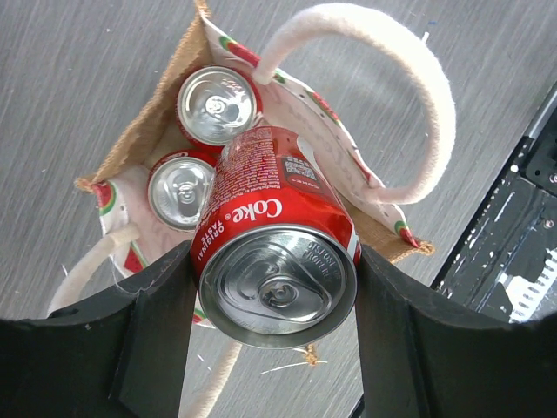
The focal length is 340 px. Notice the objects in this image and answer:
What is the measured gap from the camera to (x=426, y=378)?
69mm

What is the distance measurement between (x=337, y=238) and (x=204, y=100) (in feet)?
0.541

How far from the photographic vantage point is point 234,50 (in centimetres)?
20.6

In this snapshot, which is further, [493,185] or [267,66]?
[493,185]

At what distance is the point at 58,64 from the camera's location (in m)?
0.329

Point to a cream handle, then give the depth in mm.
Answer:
[418,78], 109 mm

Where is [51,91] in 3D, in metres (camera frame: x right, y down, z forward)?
(-0.224, -0.118, 0.332)

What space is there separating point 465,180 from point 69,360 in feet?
1.352

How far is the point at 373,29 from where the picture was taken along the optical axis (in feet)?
0.343

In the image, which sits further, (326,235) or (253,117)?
(253,117)

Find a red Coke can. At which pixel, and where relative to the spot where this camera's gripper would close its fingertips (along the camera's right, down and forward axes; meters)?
(274,252), offset (0.001, -0.003, -0.036)

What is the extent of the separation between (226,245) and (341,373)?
14.41 inches

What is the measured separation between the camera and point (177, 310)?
0.111 m

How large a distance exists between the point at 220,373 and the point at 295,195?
0.144 m

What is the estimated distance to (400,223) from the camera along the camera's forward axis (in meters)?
0.228

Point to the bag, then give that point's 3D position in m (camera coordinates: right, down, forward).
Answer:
(130, 144), at (-0.099, -0.044, 0.227)

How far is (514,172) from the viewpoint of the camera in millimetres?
384

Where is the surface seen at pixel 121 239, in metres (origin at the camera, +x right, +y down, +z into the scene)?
(-0.104, 0.019, 0.225)

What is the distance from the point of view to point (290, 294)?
0.120 metres

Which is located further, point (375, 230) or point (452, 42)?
point (452, 42)
